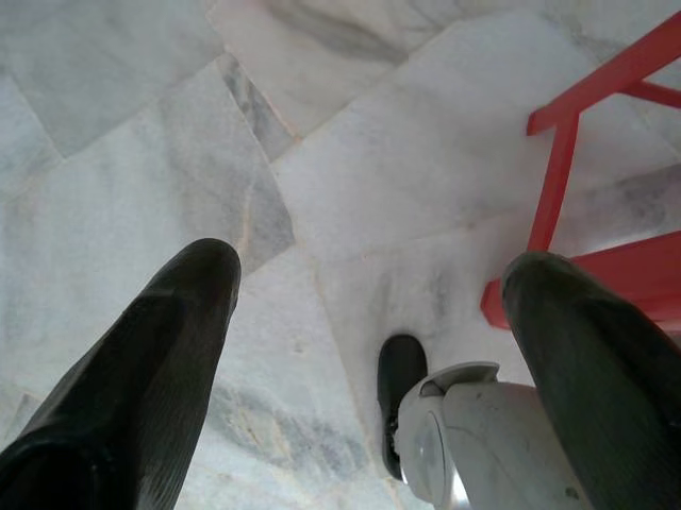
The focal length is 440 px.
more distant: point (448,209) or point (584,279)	Point (448,209)
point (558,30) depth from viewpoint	69cm
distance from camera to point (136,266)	67cm
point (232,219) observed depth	66cm
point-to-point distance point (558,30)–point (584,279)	77cm
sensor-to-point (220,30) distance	70cm
